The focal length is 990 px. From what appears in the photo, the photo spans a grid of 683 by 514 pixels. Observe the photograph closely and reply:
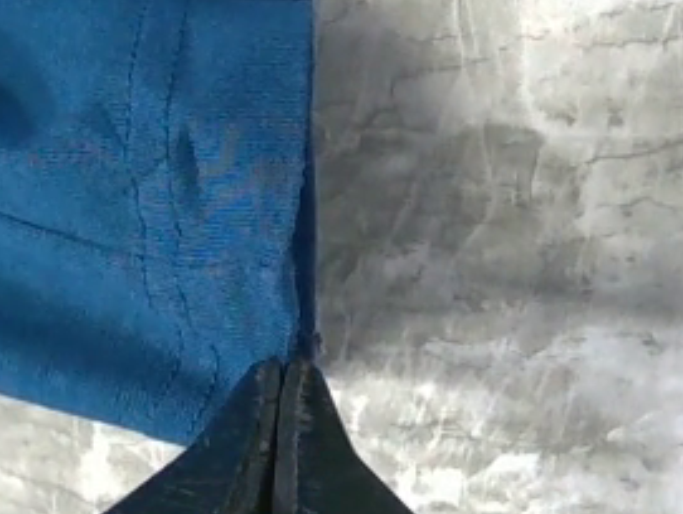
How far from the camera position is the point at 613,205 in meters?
0.16

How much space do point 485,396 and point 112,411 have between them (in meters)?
0.07

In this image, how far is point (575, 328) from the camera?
17.1 centimetres

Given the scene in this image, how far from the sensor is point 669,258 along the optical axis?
16.1 cm

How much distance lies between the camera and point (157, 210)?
171 millimetres

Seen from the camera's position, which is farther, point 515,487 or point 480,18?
point 515,487

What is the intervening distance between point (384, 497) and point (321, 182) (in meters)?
0.09

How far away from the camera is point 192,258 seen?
0.569ft

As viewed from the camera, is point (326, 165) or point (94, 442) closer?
point (326, 165)

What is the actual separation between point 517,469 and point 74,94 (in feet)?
0.35

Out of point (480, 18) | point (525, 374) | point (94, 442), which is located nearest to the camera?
point (480, 18)

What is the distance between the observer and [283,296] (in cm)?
17.3

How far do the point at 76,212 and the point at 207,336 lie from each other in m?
0.03

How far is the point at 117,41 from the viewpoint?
0.16 m

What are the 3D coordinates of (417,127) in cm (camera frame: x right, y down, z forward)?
(1.2, -2.1, 16.3)

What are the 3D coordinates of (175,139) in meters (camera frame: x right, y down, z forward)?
(-0.027, -0.019, 0.163)

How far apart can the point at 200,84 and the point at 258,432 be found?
68 mm

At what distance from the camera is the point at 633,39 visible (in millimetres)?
148

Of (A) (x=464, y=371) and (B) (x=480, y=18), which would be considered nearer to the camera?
(B) (x=480, y=18)

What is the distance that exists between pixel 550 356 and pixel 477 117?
45 mm

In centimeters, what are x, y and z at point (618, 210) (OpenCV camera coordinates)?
(4.4, -0.7, 16.0)

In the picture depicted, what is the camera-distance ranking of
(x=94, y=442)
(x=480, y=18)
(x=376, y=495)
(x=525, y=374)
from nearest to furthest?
(x=376, y=495) < (x=480, y=18) < (x=525, y=374) < (x=94, y=442)

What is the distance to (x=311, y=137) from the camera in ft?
0.55
